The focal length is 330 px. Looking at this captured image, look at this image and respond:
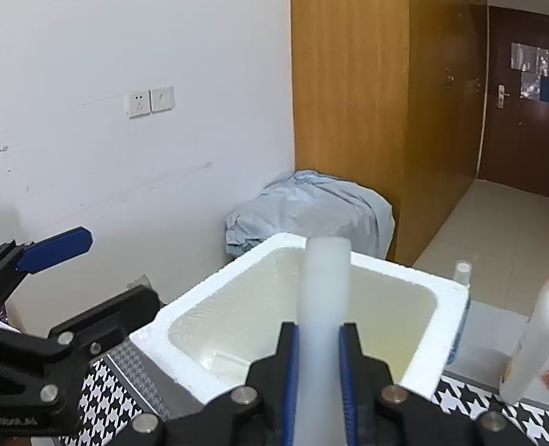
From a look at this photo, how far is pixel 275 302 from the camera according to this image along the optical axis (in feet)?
0.967

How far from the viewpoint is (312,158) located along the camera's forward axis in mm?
1600

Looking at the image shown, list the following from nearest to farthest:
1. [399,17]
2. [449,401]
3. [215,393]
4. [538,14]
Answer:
[215,393] → [449,401] → [399,17] → [538,14]

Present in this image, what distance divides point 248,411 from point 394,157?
4.494ft

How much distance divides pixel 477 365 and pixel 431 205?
166.7 cm

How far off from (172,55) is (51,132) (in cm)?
49.5

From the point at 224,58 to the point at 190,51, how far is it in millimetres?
166

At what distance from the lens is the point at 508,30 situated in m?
2.310

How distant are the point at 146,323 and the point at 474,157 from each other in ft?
11.516

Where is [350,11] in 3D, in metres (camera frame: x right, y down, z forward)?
(0.289, -0.914, 1.161)

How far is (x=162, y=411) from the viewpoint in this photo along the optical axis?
303 millimetres

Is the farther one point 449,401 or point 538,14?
point 538,14

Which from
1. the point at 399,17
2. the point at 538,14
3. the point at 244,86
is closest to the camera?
the point at 399,17

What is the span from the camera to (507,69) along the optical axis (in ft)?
8.205

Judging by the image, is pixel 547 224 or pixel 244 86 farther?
pixel 547 224

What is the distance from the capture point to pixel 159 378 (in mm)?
182

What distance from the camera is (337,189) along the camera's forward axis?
1437mm

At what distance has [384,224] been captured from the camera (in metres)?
1.336

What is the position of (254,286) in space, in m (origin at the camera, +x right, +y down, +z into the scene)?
(-0.017, 0.053, 0.269)

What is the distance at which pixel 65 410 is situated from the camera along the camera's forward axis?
0.077 meters

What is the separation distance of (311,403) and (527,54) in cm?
381.6

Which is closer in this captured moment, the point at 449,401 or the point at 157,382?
the point at 157,382

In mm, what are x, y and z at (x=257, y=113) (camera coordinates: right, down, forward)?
(-82, -486, 1398)
